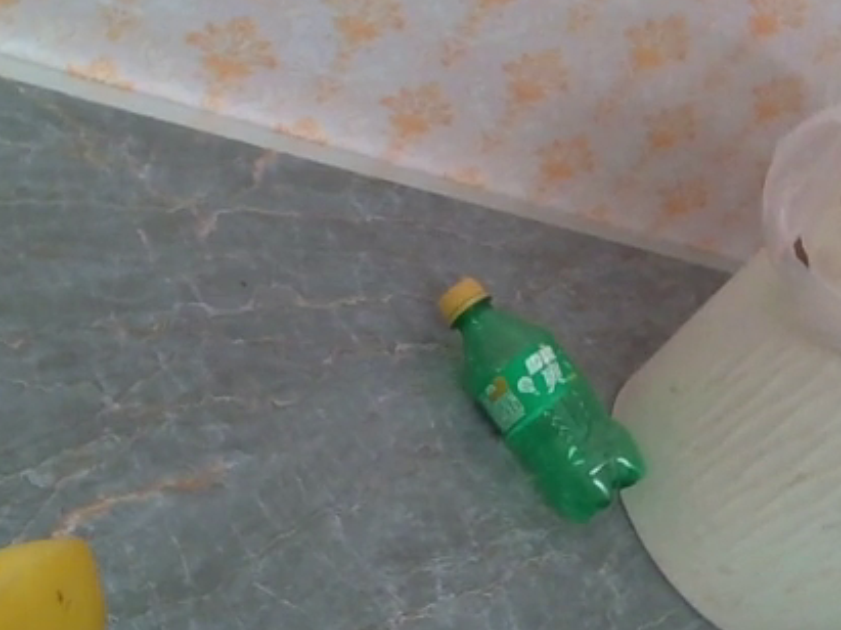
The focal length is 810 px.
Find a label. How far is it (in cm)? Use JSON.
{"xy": [537, 375], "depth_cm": 46.9}
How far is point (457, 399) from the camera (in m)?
0.503
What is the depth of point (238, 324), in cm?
45.1
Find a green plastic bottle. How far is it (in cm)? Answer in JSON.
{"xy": [582, 457], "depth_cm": 46.0}
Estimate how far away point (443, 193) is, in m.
0.642
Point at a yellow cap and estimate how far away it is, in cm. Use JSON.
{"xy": [469, 289], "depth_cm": 50.6}
